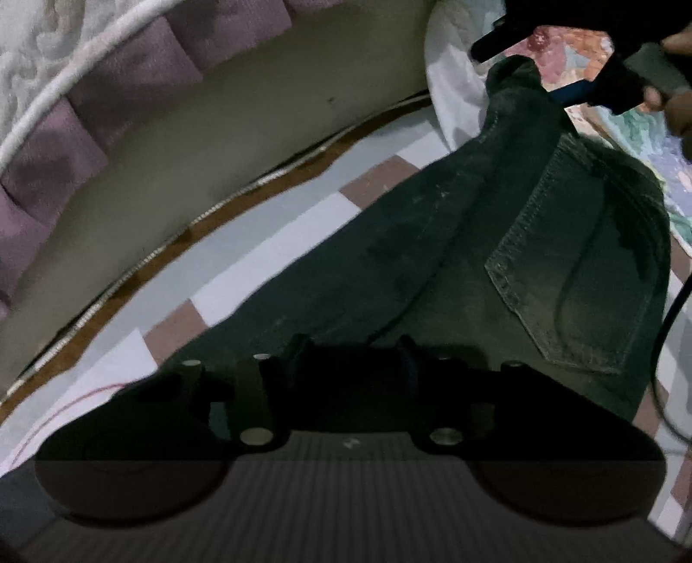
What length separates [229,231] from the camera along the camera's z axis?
0.217 m

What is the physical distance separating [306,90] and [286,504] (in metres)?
0.230

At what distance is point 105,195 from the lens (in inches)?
5.53

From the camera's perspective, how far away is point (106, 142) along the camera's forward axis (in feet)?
0.388

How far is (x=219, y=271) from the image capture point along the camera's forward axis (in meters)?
0.201

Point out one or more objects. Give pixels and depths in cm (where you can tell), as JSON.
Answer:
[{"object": "back pocket", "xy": [575, 277]}, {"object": "checked sheet", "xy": [268, 260], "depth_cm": 20.5}, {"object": "purple frill", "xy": [56, 160]}, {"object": "black cable", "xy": [655, 356]}]

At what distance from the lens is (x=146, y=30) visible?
89mm

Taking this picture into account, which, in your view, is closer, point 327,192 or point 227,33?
point 227,33

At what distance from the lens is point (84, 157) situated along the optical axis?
11.2cm

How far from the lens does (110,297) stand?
7.43 inches

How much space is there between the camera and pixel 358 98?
0.246 metres

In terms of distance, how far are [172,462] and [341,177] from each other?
22.4cm

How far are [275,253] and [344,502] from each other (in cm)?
17.9

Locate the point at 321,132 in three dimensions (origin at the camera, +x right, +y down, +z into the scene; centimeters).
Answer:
(-2.4, -11.2, 24.9)

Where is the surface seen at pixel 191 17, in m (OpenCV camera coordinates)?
(-0.072, -0.114, 0.099)

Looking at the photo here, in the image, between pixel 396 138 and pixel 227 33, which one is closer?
pixel 227 33

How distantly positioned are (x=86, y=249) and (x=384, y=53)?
260mm

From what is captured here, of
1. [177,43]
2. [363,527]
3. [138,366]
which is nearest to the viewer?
[363,527]
